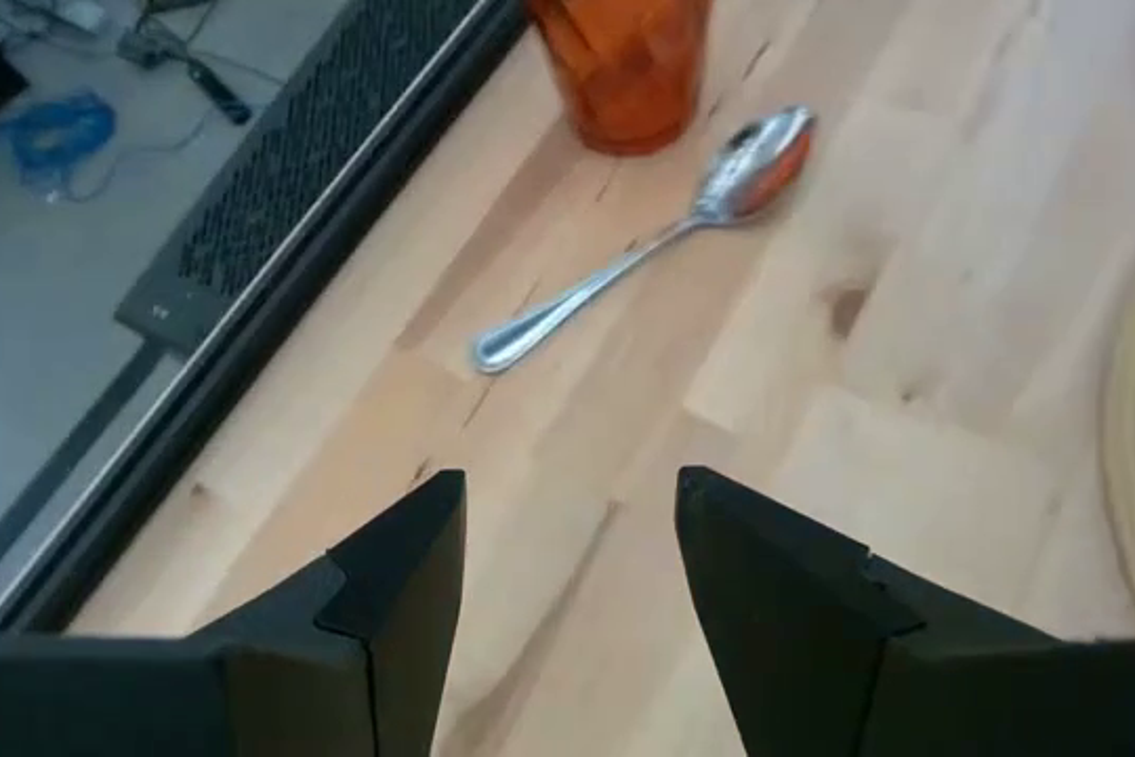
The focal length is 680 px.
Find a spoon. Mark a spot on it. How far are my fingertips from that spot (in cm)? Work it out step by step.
Where the fingertips would meet: at (575, 504), depth ~ 11.0 cm
Spoon: at (755, 165), depth ~ 29.6 cm
Forward = object depth - fingertip depth = 29.6 - 11.0 = 18.6 cm
Right of the fingertips ~ 9.6 cm
Down from the fingertips ~ -11.5 cm
Total distance = sqrt(forward**2 + right**2 + down**2) = sqrt(18.6**2 + 9.6**2 + (-11.5)**2) = 23.9 cm
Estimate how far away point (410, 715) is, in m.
0.07
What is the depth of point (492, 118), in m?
0.37
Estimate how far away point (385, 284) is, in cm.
34.1
